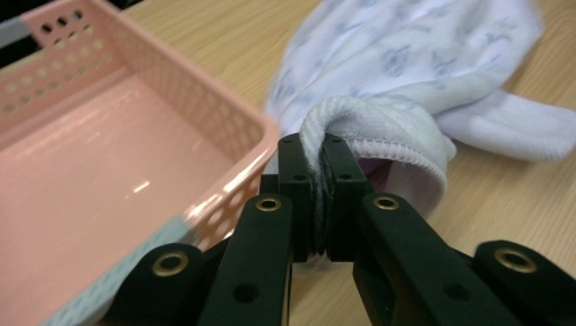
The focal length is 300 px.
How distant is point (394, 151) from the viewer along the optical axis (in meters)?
0.108

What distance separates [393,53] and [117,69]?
11.99 inches

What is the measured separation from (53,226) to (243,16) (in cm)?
31.8

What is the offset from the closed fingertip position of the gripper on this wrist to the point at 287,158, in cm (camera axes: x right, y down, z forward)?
(-1.0, -0.4, -1.6)

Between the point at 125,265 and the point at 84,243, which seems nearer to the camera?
the point at 125,265

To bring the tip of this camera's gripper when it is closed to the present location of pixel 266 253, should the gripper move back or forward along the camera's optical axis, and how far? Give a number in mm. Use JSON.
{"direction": "back", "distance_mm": 52}

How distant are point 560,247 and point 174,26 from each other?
454 millimetres

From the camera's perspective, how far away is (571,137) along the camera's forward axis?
7.74 inches

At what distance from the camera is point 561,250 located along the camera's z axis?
0.182 meters

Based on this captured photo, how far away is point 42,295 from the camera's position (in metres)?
0.199

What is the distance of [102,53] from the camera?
1.057 feet

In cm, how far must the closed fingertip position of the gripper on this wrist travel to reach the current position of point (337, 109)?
2.4

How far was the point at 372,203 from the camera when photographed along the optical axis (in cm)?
7.5

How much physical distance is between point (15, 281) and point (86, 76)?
0.215 meters

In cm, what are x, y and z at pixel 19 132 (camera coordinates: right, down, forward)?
(-27.3, -3.1, 29.8)

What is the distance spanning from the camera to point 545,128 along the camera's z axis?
8.07 inches

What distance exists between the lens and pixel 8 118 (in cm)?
29.3

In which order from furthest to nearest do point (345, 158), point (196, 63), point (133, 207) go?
1. point (196, 63)
2. point (133, 207)
3. point (345, 158)

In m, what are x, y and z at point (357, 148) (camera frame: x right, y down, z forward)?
(0.027, -0.006, 0.112)

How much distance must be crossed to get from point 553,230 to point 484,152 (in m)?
0.068

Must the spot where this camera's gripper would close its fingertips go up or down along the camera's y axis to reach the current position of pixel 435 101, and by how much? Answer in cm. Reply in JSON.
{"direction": "up", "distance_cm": 4.2}

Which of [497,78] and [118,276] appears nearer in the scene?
[118,276]

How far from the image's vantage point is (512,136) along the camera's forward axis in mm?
201

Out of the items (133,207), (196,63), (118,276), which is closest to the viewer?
(118,276)

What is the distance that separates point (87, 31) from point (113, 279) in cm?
29.8

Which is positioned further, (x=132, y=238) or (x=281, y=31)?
(x=281, y=31)

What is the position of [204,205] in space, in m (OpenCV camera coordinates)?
(-0.037, 0.019, 0.132)
